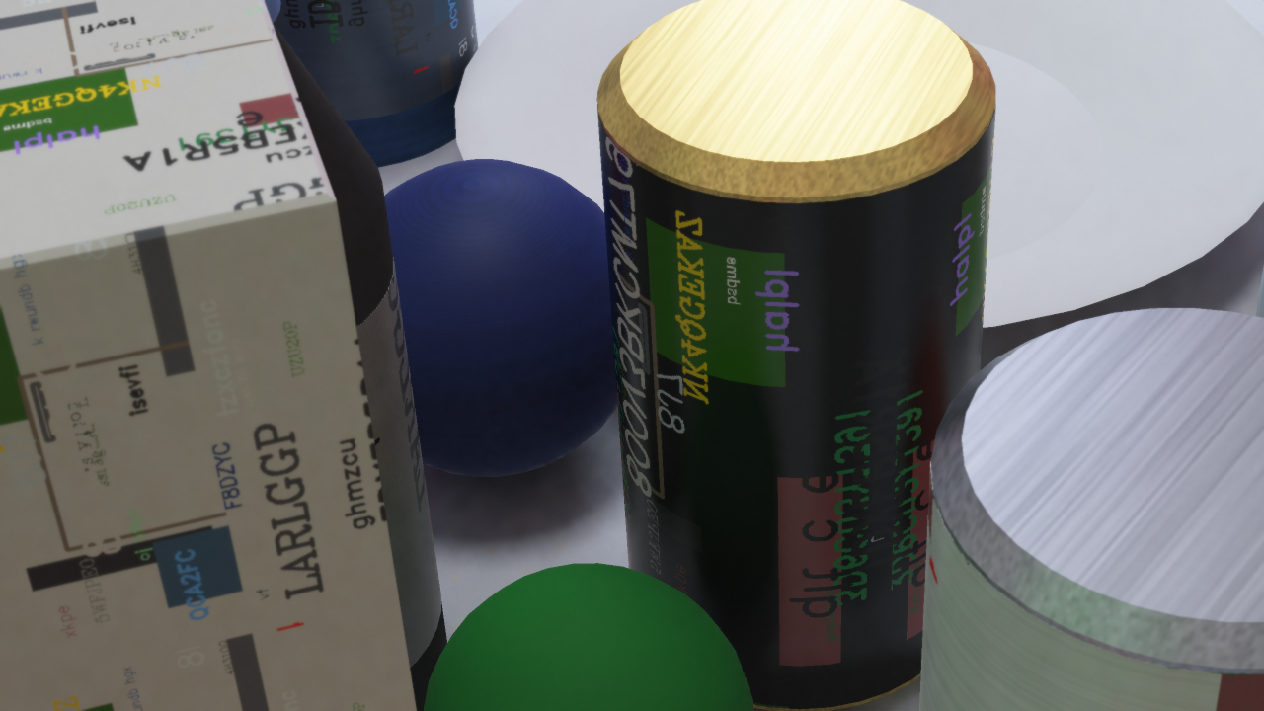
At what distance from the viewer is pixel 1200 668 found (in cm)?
26.7

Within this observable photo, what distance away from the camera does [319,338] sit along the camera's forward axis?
0.769 feet

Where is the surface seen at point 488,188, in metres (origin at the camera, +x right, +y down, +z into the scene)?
(-0.029, -0.034, 0.434)

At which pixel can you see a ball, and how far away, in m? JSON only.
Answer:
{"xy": [503, 314], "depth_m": 0.423}

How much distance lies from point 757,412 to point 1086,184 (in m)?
0.208

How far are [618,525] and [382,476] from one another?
0.090 meters

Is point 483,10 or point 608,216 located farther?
point 483,10

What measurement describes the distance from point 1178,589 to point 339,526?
105mm

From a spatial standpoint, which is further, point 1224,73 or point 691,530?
point 1224,73

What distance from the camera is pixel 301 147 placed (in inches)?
9.15

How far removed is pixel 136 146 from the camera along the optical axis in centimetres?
23.4

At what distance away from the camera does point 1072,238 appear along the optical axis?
1.687ft

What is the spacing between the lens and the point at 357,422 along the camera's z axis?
0.795 feet

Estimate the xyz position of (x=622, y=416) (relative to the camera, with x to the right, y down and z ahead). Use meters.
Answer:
(-0.002, 0.011, 0.390)

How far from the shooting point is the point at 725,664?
357 millimetres

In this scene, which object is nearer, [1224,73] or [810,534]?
[810,534]

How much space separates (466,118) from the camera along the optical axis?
1.791 ft
